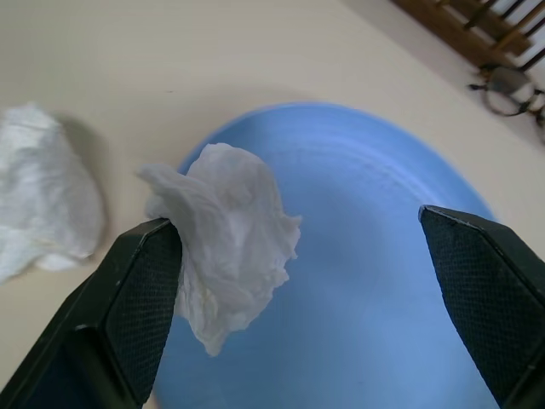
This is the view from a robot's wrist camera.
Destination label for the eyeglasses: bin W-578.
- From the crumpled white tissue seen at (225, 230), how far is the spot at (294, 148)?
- 0.105 m.
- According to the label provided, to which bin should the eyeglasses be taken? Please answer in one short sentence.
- The eyeglasses should be taken to bin W-578.
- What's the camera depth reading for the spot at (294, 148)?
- 0.188 m.
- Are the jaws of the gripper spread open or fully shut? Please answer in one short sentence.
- The jaws of the gripper are spread open.
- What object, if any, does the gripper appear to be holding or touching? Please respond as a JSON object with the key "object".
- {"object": "crumpled white tissue"}
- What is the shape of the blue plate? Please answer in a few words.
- Round, like a disc.
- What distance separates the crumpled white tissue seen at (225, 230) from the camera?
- 0.094 m.
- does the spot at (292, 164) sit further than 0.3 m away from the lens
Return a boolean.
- False
